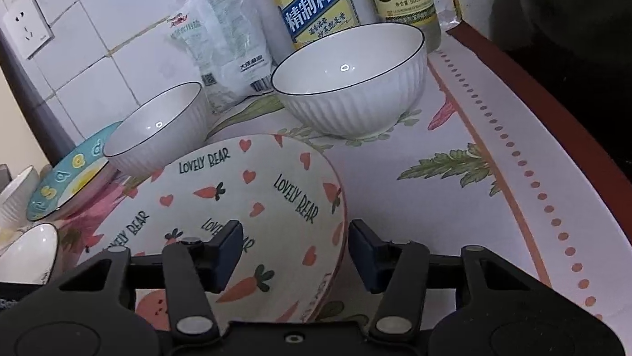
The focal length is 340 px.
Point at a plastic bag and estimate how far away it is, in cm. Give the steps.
Location: (213, 20)
Edges: (193, 57), (261, 25)
Size in pixels = √((261 − 193)² + (57 − 25)²) = 75 px
True size ≈ 8.3 cm
Depth = focal length × true size / size in pixels = 340 × 8.3 / 75 = 37.6 cm
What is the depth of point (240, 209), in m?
0.23
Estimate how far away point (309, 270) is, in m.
0.16
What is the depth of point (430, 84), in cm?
27.3
